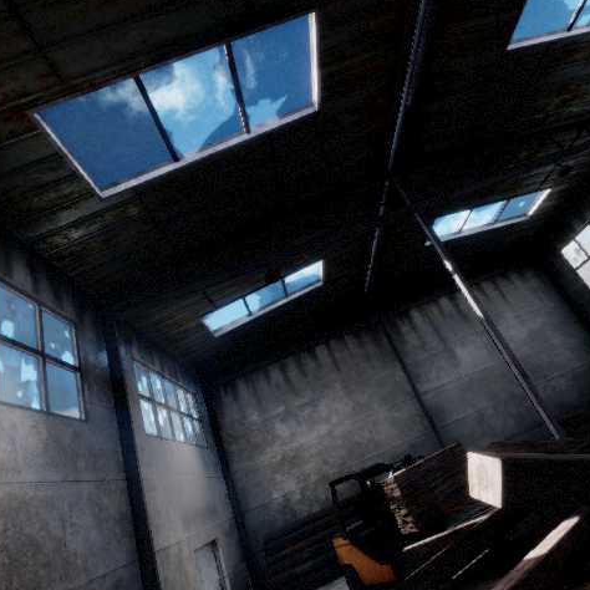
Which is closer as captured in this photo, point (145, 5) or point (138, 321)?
point (145, 5)

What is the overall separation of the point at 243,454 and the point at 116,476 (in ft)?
28.2

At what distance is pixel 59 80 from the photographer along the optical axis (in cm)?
519

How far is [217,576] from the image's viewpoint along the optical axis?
464 inches

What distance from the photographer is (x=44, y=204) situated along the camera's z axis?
22.0ft

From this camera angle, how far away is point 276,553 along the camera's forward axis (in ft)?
42.0

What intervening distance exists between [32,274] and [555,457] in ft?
25.9

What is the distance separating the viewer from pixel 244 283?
12152 millimetres

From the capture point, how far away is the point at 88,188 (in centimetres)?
683

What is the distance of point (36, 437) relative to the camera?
5.83 metres

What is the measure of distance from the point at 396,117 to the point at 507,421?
40.9 feet

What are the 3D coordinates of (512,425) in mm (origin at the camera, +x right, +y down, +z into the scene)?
(8310, 4899, 15321)

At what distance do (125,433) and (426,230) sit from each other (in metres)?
8.11

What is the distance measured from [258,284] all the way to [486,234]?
9.64m

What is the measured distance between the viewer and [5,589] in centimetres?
455

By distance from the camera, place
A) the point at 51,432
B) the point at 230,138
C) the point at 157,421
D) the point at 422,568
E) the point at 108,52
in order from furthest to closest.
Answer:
the point at 157,421 → the point at 230,138 → the point at 51,432 → the point at 108,52 → the point at 422,568

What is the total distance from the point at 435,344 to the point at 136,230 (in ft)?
42.6

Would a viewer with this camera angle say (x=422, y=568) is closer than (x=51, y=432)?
Yes

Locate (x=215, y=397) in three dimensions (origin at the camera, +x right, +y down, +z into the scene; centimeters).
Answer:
(-319, 411, 1662)

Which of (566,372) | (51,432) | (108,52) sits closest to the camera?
(108,52)

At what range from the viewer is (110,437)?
788cm

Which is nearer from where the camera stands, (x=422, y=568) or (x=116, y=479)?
(x=422, y=568)

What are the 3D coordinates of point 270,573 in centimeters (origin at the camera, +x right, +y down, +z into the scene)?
(-69, 815, 1232)
